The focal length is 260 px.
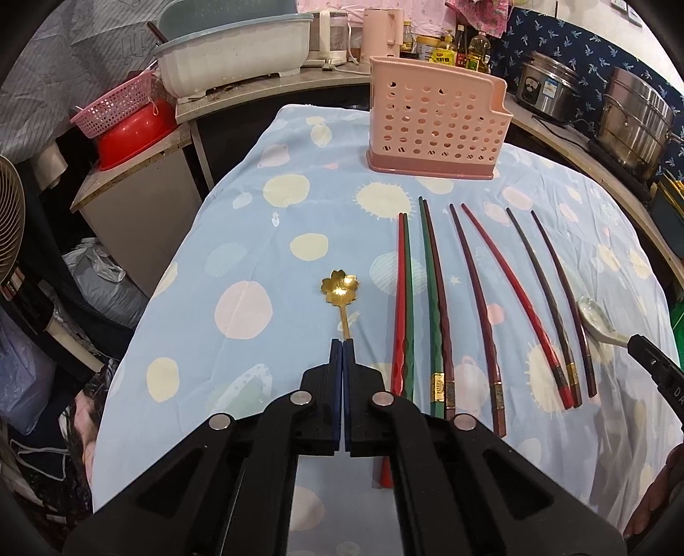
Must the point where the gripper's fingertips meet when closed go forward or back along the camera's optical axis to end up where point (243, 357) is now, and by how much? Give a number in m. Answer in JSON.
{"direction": "forward", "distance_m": 0.034}

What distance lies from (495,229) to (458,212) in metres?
0.05

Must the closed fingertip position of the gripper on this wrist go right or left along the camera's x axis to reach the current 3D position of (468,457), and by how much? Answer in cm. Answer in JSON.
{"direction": "right", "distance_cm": 3.3}

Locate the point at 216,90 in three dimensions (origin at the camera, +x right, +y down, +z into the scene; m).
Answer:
(-0.320, -0.476, 0.485)

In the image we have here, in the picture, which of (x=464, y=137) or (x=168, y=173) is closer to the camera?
(x=464, y=137)

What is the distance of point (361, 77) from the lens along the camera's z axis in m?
0.52

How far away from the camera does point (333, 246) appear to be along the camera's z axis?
0.23 metres

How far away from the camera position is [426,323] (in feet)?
0.61

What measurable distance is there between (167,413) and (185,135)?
0.60m

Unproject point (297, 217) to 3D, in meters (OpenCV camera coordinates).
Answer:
(-0.045, -0.059, 0.252)

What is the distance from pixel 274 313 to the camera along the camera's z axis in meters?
0.19

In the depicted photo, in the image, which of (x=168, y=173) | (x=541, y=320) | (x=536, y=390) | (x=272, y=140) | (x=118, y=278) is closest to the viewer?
(x=536, y=390)

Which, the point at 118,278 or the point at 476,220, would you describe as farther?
the point at 118,278

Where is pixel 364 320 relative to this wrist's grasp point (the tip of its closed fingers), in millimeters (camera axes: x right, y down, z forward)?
(16, -4, 57)

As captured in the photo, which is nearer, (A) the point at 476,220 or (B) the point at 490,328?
(B) the point at 490,328

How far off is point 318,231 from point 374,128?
0.501 ft

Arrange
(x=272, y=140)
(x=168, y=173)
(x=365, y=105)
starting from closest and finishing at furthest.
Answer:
(x=272, y=140), (x=168, y=173), (x=365, y=105)

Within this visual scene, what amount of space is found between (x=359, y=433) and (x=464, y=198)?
292 mm

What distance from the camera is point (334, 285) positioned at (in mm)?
204

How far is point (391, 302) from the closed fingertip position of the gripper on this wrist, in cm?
7.8

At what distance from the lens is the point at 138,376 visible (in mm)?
148

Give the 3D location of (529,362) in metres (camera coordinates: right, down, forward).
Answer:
(0.146, 0.067, 0.160)

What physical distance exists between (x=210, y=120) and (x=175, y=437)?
1.964 ft

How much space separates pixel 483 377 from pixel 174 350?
0.23 m

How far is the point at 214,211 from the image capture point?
26.3cm

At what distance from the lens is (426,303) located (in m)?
0.20

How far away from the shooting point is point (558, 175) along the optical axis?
13.17 inches
